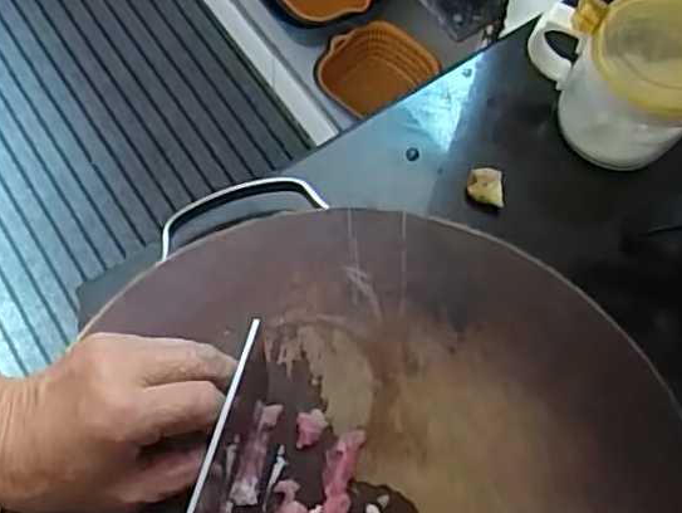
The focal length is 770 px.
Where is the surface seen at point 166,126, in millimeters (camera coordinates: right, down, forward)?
(-329, -245, 1429)

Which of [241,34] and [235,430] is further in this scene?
[241,34]

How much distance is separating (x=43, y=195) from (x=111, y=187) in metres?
0.121

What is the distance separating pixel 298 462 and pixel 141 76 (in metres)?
1.214

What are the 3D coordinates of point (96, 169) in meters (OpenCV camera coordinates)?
(-0.449, -0.160, 1.389)

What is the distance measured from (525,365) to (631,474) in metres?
0.076

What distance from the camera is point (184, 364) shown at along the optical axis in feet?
1.173

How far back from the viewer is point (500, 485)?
0.401 m

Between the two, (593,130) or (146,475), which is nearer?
(146,475)

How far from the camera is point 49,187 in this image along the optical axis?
1.373 m

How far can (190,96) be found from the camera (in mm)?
1459

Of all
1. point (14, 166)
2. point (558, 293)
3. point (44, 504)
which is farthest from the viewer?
point (14, 166)

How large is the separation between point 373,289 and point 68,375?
0.571ft

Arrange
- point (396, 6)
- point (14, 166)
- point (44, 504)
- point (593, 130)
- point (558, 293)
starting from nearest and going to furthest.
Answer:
point (44, 504) < point (558, 293) < point (593, 130) < point (396, 6) < point (14, 166)

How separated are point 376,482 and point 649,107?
271 mm

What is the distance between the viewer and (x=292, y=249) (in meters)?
0.446

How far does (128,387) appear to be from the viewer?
13.33 inches

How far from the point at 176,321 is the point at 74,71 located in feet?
3.915

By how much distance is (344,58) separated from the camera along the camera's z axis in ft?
4.327

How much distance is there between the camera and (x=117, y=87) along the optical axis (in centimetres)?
145.6

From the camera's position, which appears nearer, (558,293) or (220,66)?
(558,293)

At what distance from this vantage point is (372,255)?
445 mm

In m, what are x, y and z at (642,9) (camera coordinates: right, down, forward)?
(0.189, -0.154, 0.481)
